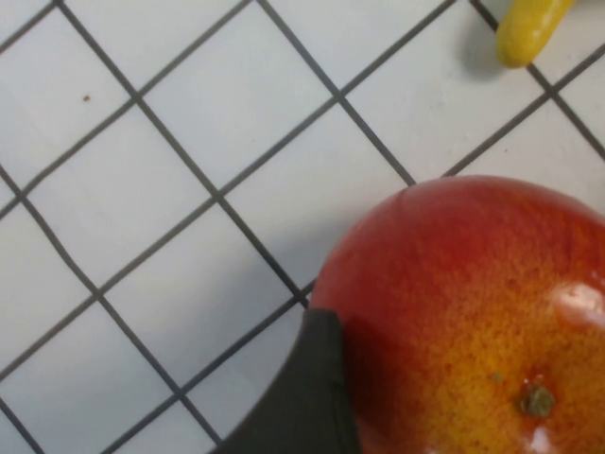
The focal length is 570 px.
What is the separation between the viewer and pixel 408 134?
166mm

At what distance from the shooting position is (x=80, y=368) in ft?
0.577

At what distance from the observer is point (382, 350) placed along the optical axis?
97 mm

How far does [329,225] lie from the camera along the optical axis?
168mm

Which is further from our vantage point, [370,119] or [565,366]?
[370,119]

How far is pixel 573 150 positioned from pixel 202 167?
106mm

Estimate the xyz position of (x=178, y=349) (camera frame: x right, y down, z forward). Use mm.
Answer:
(-36, 33, 173)

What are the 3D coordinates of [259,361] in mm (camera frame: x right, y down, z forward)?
(-12, 36, 171)

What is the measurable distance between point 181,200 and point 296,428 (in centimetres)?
11.1

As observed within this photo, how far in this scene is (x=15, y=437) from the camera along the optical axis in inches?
7.01

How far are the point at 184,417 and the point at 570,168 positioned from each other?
5.23 inches

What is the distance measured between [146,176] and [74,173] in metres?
0.022

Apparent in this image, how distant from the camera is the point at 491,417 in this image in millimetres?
90

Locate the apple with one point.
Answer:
[473,303]

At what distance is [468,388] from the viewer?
9.1 cm

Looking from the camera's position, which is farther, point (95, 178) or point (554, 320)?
point (95, 178)

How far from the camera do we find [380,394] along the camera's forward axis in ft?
0.319
